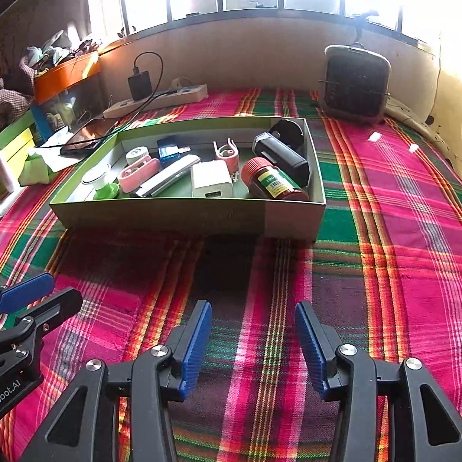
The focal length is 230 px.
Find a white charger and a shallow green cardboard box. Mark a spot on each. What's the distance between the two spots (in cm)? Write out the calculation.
White charger: at (212, 180), depth ≈ 17.1 cm
Shallow green cardboard box: at (178, 219), depth ≈ 15.5 cm
Difference across the image ≈ 3.9 cm
Depth difference = 17.1 - 15.5 = 1.6 cm
Total distance = √(difference across the image² + depth difference²) = √(3.9² + 1.6²) = 4.2 cm
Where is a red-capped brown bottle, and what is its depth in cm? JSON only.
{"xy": [275, 180], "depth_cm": 15.2}
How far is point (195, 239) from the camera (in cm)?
16.5
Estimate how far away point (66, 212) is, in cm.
15.8
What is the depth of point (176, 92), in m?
0.386
